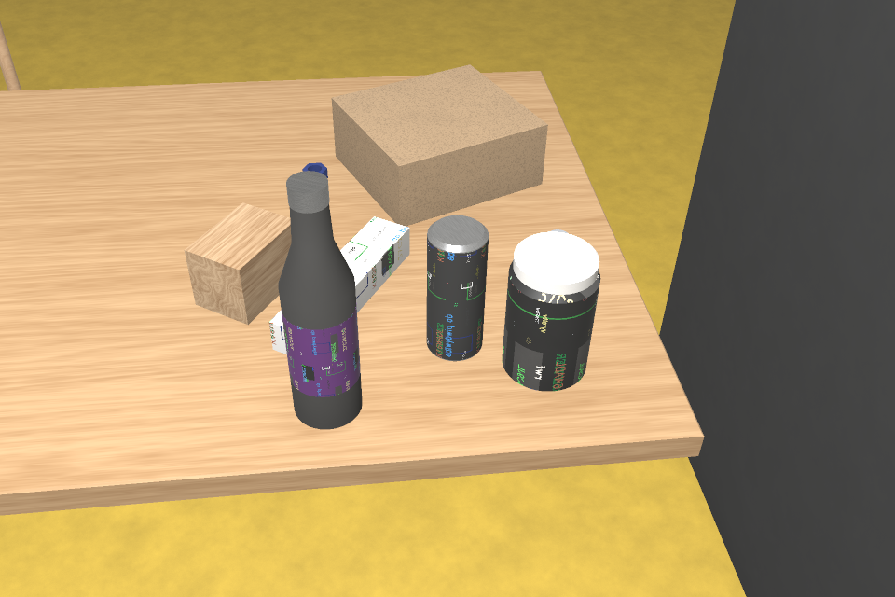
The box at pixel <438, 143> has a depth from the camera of 0.989 m.
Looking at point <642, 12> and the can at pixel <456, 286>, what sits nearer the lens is the can at pixel <456, 286>.
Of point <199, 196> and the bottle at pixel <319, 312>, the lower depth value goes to the bottle at pixel <319, 312>.
